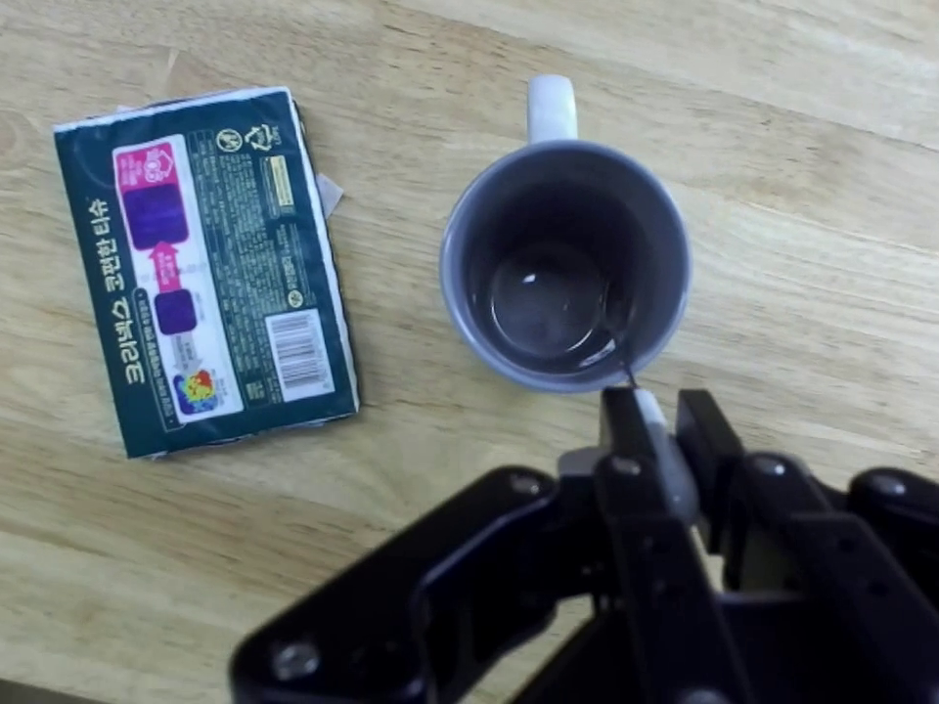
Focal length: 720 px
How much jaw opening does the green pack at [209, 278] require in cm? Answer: 11.0
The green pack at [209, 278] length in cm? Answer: 15.9
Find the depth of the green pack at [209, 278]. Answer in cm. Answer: 33.0
